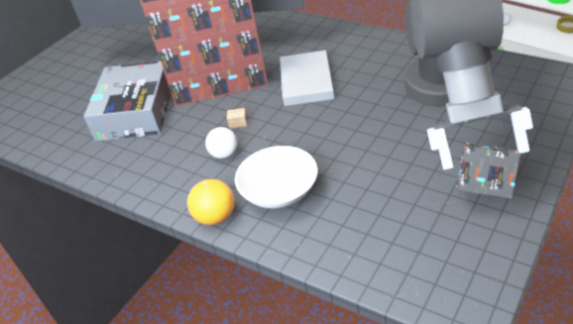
How far is the box seen at column 488, row 170 away from the bowl seen at column 276, row 176? 37.1 centimeters
What is the distance between the camera and the ball seen at column 221, row 143? 112.4 centimeters
How far away from the viewer does the bowl seen at column 276, row 176 sit? 109.8 centimeters
Roughly how far is the ball seen at column 221, row 143 from the spot at column 126, row 215 in the actual scene? 21.2 centimeters
Depth to the spot at column 126, row 215, please. 112.2 centimeters
